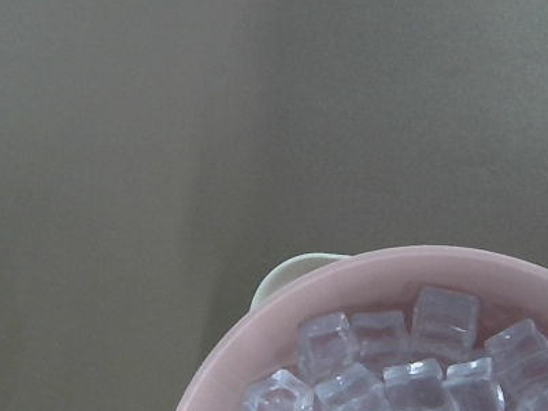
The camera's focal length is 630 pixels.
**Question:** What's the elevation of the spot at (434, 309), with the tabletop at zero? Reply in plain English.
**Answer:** It's 6.2 cm up.

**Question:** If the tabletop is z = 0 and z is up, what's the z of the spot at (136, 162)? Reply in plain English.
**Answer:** It's 0.0 cm up.

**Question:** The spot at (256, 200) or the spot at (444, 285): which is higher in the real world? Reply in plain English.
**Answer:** The spot at (444, 285) is higher.

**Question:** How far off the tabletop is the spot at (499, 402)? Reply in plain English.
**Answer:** Its height is 6.1 cm.

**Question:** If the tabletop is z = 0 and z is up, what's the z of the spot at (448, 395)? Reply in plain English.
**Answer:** It's 6.0 cm up.

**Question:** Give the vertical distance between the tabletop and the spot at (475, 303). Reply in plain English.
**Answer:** It's 6.3 cm up.

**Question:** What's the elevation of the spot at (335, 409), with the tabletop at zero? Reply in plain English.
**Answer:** It's 6.2 cm up.

